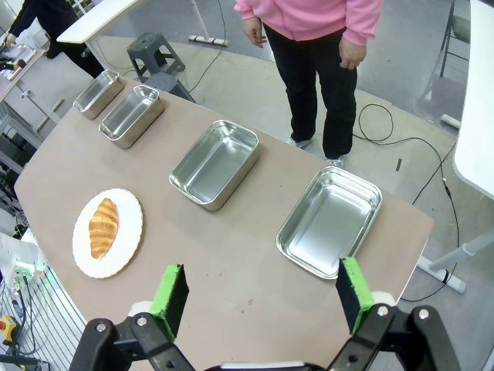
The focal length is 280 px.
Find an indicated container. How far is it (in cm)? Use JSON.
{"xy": [325, 229], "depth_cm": 50.3}
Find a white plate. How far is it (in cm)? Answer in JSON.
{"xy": [105, 267], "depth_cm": 55.9}
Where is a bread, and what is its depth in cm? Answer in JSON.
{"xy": [103, 224], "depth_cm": 57.6}
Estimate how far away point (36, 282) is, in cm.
70.4
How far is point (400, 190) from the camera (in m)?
1.387
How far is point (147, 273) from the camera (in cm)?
54.4
